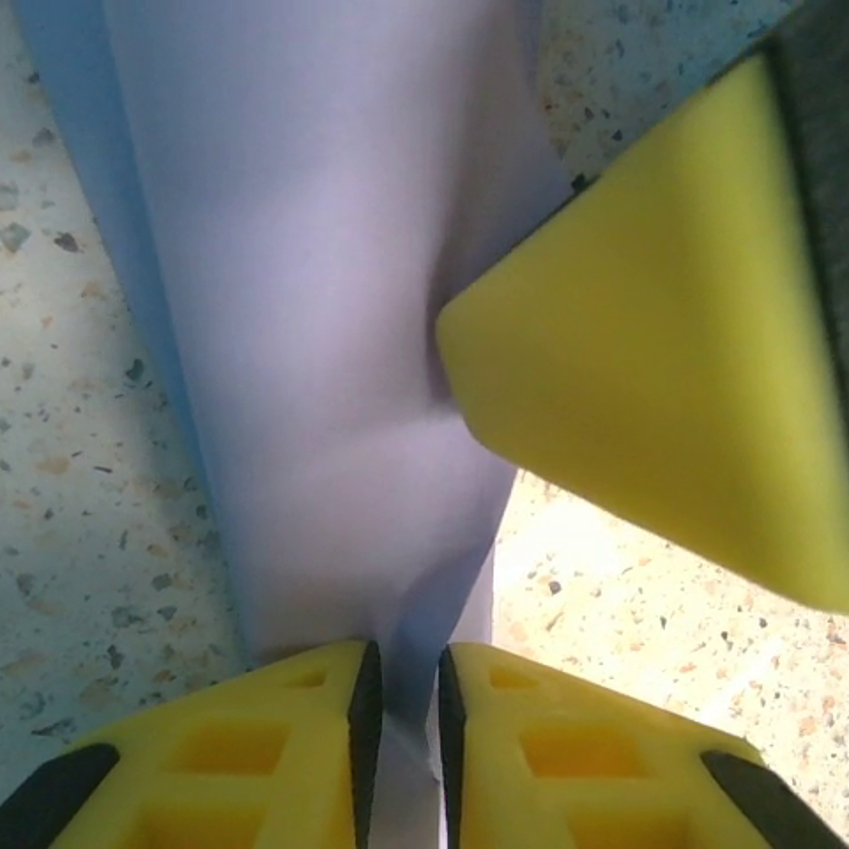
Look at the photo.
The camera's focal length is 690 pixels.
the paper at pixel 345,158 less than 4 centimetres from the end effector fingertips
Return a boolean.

False

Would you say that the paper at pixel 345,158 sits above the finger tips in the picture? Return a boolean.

True

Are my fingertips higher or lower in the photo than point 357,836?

Higher

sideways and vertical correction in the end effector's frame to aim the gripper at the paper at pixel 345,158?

Left: 0.8 centimetres, up: 6.4 centimetres

